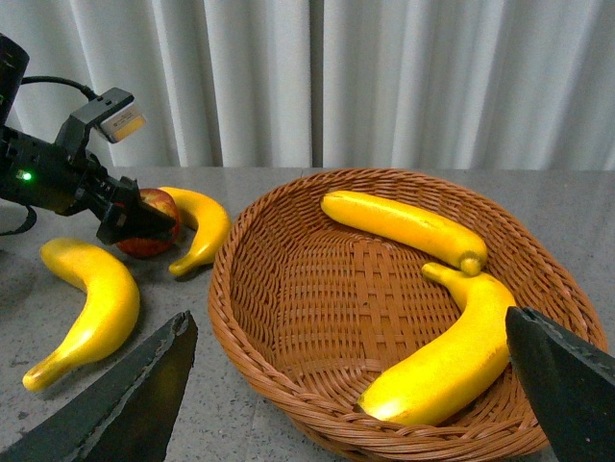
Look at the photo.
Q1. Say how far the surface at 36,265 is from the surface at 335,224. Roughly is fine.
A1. 32cm

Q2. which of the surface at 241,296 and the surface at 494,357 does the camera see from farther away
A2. the surface at 241,296

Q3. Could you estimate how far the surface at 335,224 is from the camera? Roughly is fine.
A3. 43cm

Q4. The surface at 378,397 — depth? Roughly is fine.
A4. 20cm

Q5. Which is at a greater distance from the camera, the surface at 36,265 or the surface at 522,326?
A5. the surface at 36,265

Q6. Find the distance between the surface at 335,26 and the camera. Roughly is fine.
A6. 54cm

